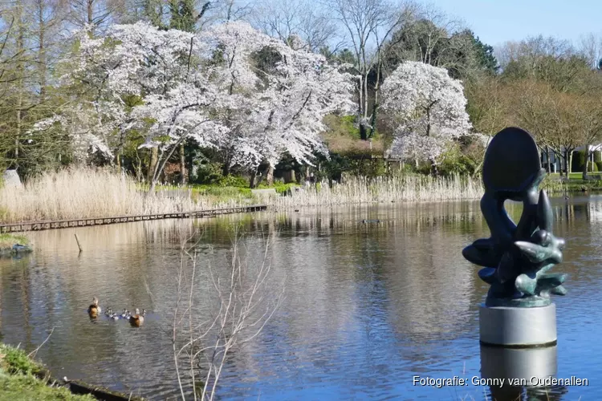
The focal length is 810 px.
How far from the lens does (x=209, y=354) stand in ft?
29.3

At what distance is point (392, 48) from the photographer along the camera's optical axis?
55938 millimetres

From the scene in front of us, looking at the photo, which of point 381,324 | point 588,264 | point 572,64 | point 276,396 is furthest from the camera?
point 572,64

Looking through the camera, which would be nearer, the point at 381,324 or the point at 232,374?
the point at 232,374

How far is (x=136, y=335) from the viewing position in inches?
393

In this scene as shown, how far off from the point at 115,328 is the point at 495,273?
483 centimetres

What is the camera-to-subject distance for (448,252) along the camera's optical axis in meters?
17.3

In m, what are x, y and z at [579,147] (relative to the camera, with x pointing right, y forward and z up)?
(22.08, 64.12, 4.16)

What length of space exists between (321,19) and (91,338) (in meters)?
49.0

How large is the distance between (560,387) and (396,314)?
346 cm

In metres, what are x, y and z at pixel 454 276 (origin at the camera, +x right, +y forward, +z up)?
(2.62, 13.81, -1.29)

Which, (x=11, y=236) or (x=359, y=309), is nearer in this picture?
(x=359, y=309)

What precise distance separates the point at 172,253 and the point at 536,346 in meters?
11.3

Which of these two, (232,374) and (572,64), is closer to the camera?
(232,374)

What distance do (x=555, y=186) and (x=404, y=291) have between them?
33.5m

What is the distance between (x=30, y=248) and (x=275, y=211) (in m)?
14.2

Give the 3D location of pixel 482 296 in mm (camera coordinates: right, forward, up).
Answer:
(2642, 11773, -1394)

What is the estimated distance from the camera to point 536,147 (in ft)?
27.9

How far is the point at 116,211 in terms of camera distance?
89.9ft

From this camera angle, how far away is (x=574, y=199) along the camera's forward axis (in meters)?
35.7

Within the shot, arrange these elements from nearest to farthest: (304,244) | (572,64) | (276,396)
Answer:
(276,396) < (304,244) < (572,64)

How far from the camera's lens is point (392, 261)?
52.9 feet

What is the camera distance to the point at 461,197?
125 feet
